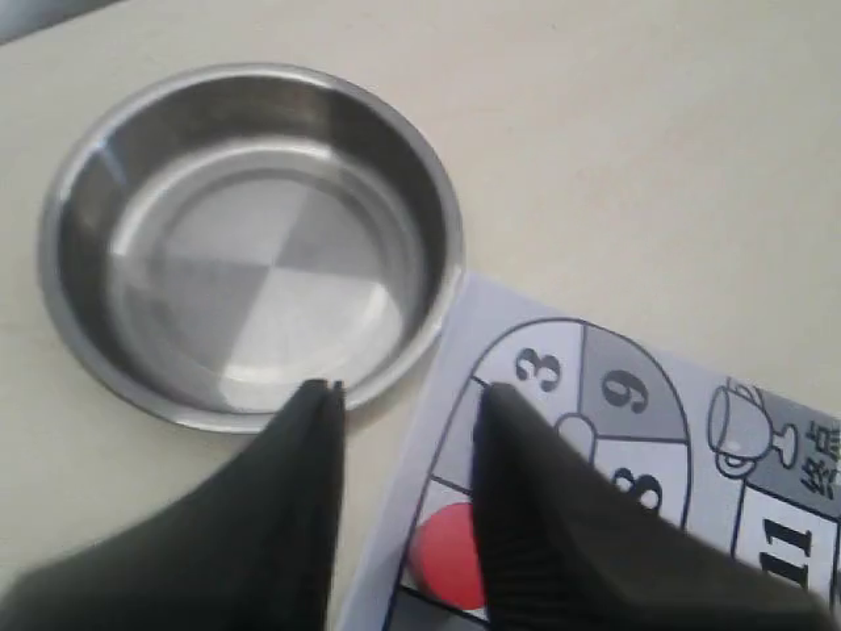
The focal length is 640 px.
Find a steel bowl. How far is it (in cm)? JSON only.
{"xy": [252, 237], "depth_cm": 32.8}
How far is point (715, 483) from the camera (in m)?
0.30
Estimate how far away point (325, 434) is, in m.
0.09
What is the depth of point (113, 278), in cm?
29.7
